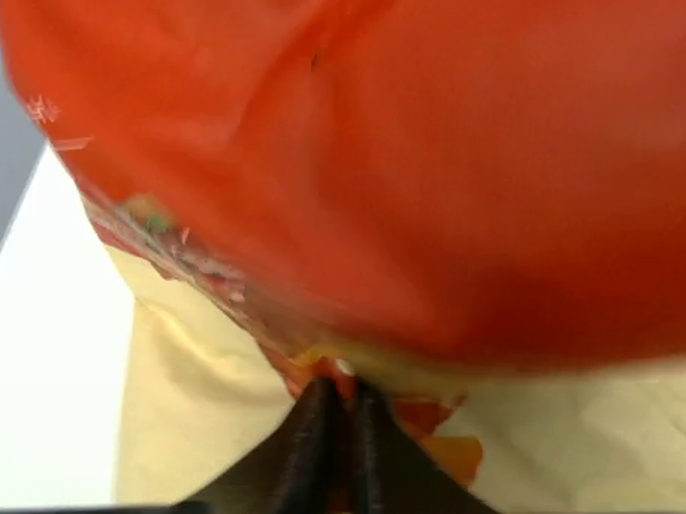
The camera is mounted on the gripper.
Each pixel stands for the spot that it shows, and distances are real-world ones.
Distance, the spot at pixel 329,359 to the spot at pixel 180,332? Tell me briefly.
Answer: 6.0 centimetres or so.
How far is the spot at pixel 589,402 from where the picture was taken? Answer in a sentence.
Answer: Its depth is about 14.3 centimetres.
What's farther from the viewpoint: the spot at pixel 298,447 or the spot at pixel 329,359? Answer in a sentence.
Answer: The spot at pixel 329,359, it's more distant.
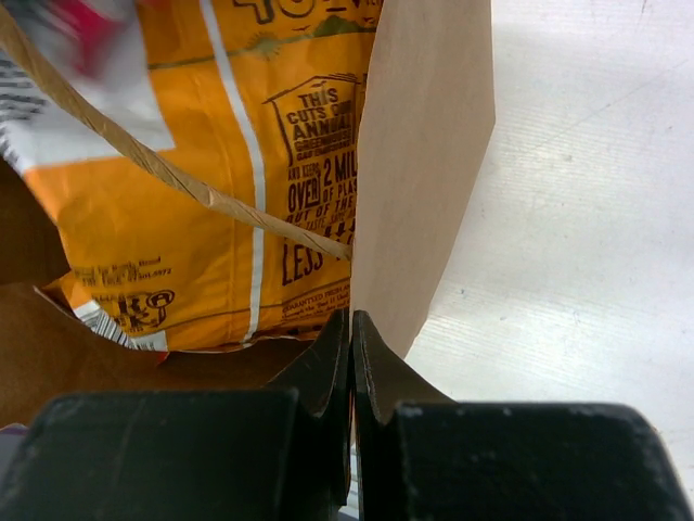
Distance, the spot at pixel 658,308 to the spot at pixel 544,20? Tell me briefly.
Answer: 26.1 centimetres or so.
How far is the spot at pixel 504,271 from where the picture was taken? Answer in a sentence.
Answer: Its depth is about 39.1 centimetres.
